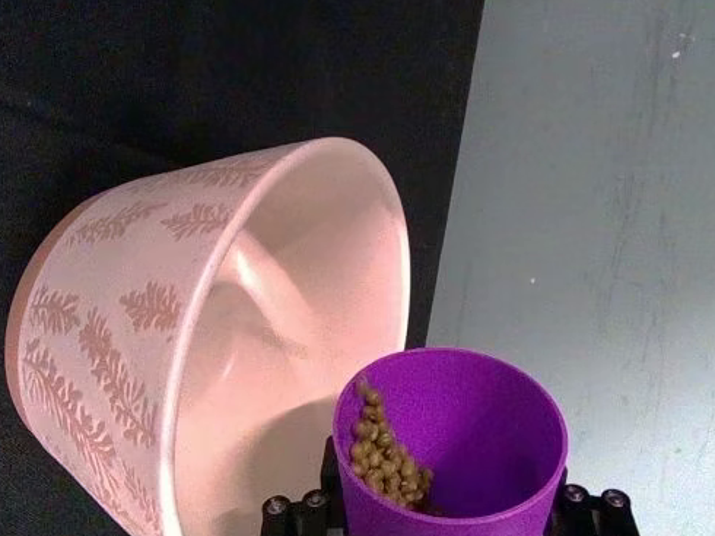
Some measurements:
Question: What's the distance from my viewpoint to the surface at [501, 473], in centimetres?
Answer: 15.9

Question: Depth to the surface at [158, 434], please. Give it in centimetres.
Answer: 12.0

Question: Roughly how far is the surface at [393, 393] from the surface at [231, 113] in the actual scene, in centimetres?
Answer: 13.7

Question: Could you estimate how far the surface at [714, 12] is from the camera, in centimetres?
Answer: 68.5

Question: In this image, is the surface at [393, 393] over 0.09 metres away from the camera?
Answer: Yes.

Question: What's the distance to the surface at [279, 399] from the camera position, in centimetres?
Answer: 23.4

